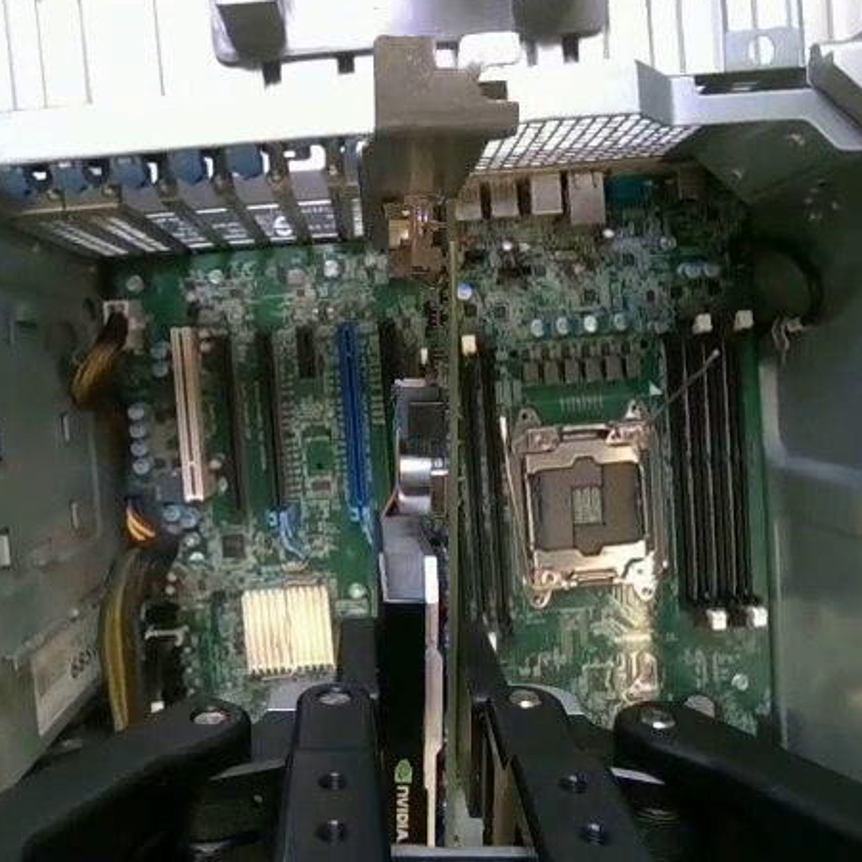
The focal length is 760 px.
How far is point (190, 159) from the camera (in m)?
0.256
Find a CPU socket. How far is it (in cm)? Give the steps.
Pixel: (585, 479)
Opposite edges: (579, 426), (593, 583)
Size in the image = √((593 − 579)² + (583 − 426)²) = 158 px
Actual size ≈ 8.0 cm
Depth = focal length × actual size ÷ size in the image = 760 × 8.0 ÷ 158 = 38.5 cm
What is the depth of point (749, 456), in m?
0.383
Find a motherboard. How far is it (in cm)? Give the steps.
Pixel: (608, 556)
Opposite edges: (128, 492), (759, 445)
Size in the image = √((759 − 128)² + (492 − 445)²) = 633 px
Actual size ≈ 32.1 cm
Depth = focal length × actual size ÷ size in the image = 760 × 32.1 ÷ 633 = 38.5 cm
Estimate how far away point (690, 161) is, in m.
0.345
